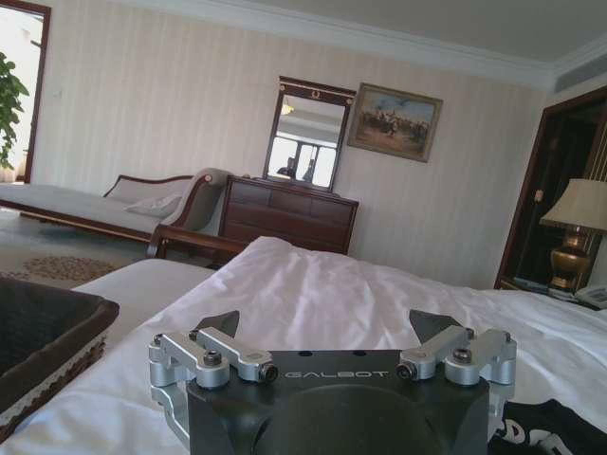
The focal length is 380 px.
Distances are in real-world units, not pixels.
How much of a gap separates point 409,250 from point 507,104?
1.655 meters

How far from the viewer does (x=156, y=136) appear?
3609 millimetres

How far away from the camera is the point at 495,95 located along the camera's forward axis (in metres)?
3.501

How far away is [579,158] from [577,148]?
105mm

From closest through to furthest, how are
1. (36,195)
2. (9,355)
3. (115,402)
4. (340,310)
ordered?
(115,402), (9,355), (340,310), (36,195)

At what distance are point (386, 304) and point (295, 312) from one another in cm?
35.3

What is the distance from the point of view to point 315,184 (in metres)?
3.599

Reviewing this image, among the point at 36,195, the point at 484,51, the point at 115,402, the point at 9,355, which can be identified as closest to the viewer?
the point at 115,402

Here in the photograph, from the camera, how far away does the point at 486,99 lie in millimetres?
3506

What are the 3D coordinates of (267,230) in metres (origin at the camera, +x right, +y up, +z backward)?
(-0.324, 0.013, -3.219)

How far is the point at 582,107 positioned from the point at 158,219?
3511mm

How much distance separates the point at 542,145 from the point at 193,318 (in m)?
3.698

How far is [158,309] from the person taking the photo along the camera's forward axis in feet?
3.793

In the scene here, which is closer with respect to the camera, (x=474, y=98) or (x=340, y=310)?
(x=340, y=310)

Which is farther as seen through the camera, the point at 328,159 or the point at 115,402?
the point at 328,159

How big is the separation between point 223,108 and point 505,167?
2750 millimetres

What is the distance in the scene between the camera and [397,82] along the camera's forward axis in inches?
138.08

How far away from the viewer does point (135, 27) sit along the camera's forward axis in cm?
350.6

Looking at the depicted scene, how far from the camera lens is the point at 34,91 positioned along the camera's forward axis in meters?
3.582

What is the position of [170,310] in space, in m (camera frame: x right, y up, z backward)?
(-0.251, -0.145, -0.692)

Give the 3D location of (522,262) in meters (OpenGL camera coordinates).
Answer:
(2.016, -0.278, -3.470)

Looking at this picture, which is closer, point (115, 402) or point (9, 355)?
point (115, 402)

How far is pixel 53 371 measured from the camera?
0.450 metres
